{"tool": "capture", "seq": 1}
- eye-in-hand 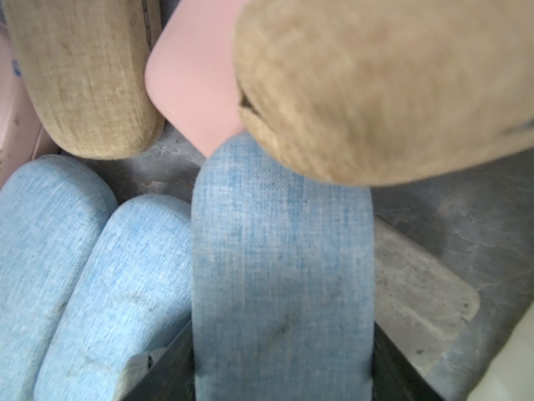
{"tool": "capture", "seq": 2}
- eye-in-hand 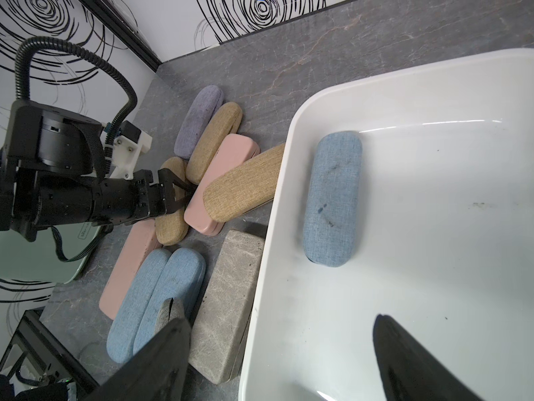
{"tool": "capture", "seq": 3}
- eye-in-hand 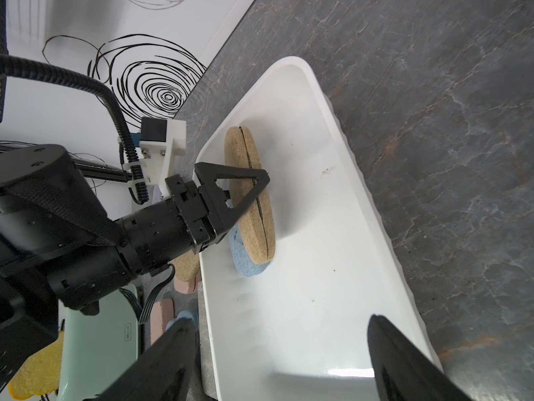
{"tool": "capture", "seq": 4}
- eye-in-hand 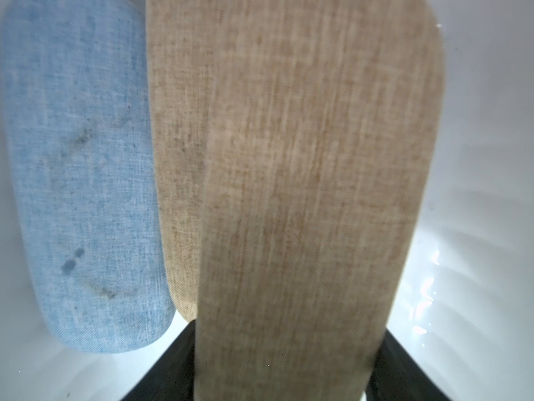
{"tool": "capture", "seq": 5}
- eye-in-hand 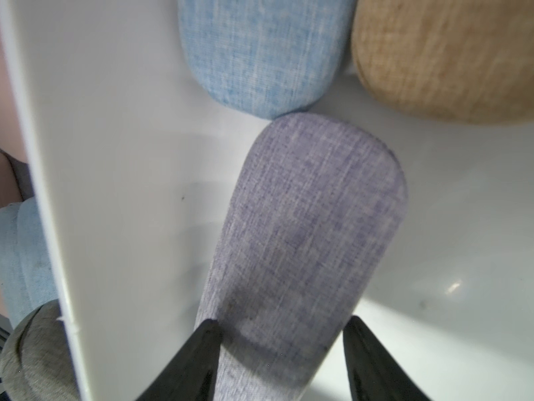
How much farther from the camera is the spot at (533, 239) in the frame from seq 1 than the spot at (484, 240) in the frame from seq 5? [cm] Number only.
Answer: 2.6
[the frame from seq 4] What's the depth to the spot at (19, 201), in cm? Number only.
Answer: 10.2
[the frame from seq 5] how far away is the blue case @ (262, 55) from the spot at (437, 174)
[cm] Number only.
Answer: 7.4
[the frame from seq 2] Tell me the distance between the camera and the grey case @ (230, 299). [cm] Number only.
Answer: 27.8
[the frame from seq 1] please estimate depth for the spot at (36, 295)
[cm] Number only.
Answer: 12.3
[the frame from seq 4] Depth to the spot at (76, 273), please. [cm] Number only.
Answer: 10.9
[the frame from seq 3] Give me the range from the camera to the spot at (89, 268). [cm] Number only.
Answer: 19.1
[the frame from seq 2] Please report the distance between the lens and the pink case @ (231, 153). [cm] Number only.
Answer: 37.7
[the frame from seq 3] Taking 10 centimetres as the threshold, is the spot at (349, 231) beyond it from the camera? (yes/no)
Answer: yes
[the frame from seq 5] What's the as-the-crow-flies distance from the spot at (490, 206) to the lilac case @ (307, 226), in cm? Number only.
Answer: 6.8
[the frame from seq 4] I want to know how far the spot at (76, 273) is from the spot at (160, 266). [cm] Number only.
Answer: 3.6
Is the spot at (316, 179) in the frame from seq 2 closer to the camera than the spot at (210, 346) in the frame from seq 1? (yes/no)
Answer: no
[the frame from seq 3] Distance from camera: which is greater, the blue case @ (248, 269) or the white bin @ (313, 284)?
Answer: blue case
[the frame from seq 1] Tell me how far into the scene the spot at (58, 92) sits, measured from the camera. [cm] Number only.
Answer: 10.5
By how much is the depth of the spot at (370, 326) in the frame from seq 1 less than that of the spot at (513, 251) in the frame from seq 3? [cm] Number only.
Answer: 8.6
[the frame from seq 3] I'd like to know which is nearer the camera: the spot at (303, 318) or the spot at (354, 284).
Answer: spot at (354, 284)
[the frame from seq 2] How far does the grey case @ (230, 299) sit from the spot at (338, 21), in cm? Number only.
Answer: 47.1
